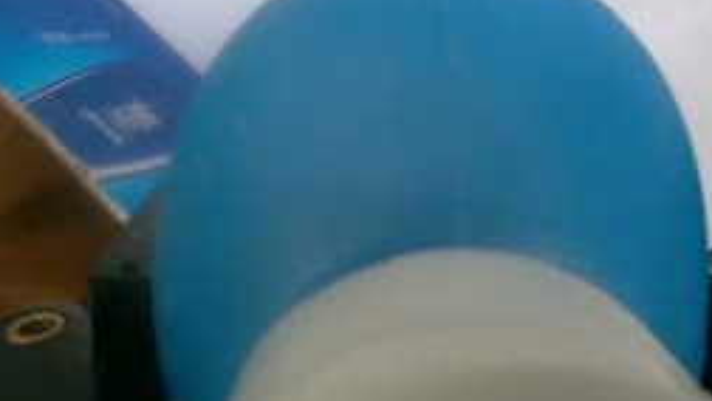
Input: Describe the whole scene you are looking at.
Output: A smooth, rounded blue object, likely a bottle with an off-white cap, fills most of the view. Behind it on the left are a blue printed package and a brown, cardboard-like piece, with a dark part holding a brass-coloured ring below them. The background is pale and plain.
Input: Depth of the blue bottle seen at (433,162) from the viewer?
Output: 0.078 m
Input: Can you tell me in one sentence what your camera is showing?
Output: A blurry close-up of a rounded blue object that looks like a bottle with a whitish cap, with blue printed packaging behind it.
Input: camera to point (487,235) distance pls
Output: 0.077 m
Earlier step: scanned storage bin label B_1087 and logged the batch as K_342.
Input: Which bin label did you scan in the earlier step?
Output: B_1087
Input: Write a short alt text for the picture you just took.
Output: Close-up of a blue bottle-like object with an off-white cap.
